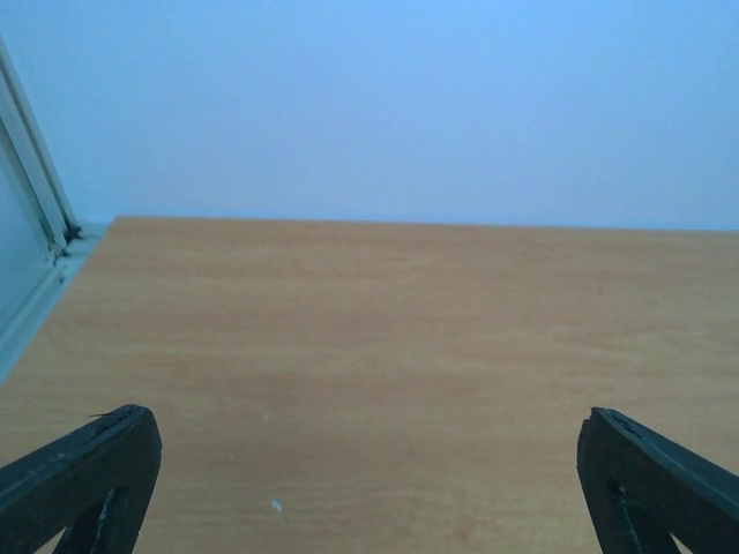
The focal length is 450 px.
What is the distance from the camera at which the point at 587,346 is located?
38.1 cm

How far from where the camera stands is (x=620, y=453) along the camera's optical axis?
0.08m

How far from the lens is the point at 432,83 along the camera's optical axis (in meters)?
0.42

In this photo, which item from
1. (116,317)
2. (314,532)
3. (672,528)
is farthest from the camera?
(116,317)

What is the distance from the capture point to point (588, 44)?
0.40 metres

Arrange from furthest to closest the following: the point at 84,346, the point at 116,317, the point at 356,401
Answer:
the point at 116,317, the point at 84,346, the point at 356,401

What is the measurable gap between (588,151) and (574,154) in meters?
0.01

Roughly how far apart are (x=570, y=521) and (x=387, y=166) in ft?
1.13

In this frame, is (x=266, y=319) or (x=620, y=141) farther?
(x=620, y=141)

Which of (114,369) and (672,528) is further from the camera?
(114,369)

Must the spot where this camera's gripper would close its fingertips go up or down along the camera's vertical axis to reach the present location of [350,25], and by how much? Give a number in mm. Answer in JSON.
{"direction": "up", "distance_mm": 244}

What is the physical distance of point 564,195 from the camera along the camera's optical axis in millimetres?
503

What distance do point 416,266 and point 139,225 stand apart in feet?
0.96

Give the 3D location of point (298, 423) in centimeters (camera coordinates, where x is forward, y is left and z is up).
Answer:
(30.8, 4.6, -10.2)

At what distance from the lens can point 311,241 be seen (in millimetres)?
471

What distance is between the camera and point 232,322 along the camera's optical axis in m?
0.38

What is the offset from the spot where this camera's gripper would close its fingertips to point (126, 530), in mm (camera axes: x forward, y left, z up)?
(-12, 45, -14)

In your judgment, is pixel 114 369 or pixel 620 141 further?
pixel 620 141

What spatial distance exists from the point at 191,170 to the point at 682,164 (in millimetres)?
523

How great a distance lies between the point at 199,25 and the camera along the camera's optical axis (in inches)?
14.82

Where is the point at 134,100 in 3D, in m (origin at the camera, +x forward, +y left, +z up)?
(0.415, 0.214, 0.160)

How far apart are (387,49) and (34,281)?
0.39m

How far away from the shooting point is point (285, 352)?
1.165 ft

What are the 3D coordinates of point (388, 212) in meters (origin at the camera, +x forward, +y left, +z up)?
(0.507, -0.025, 0.068)

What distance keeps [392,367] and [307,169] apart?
23.1 cm

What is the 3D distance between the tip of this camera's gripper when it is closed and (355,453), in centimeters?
21.5

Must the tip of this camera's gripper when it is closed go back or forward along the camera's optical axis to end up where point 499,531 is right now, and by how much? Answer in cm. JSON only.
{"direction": "forward", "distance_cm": 16.6}
